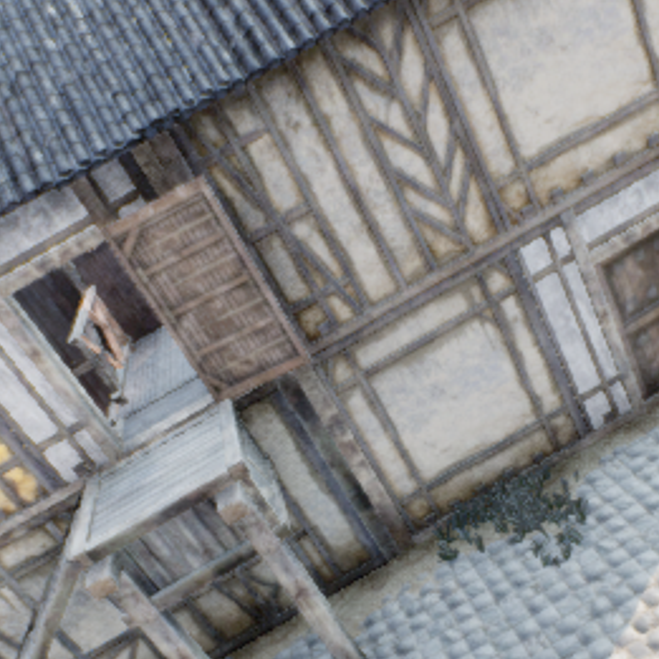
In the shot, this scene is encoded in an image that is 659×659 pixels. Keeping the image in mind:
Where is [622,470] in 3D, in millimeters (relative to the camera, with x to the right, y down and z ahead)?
(3623, 1766, 9512)

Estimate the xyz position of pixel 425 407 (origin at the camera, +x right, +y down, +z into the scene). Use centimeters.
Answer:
(121, 101, 982)

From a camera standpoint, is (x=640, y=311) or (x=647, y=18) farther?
(x=640, y=311)

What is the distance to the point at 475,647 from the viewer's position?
26.7ft

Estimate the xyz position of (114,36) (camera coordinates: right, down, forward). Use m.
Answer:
(-2.04, -2.76, 8.63)

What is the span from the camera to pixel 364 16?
8.09 metres

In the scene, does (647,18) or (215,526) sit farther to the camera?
(647,18)

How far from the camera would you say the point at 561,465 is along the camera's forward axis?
10216 mm

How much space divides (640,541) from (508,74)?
5215 mm

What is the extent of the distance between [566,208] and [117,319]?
26.5 ft

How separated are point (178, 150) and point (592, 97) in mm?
4518

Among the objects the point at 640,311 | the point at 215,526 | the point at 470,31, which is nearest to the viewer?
the point at 215,526

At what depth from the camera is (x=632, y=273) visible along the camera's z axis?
9.90m

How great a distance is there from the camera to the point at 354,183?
8972 mm

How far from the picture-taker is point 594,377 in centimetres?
1011

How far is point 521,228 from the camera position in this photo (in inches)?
370

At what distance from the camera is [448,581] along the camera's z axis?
9301mm

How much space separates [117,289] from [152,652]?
21.0ft

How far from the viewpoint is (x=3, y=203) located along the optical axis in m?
7.96

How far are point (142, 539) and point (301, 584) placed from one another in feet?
5.37

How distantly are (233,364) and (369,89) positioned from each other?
322 centimetres

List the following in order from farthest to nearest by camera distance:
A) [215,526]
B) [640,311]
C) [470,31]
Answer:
[640,311] → [470,31] → [215,526]
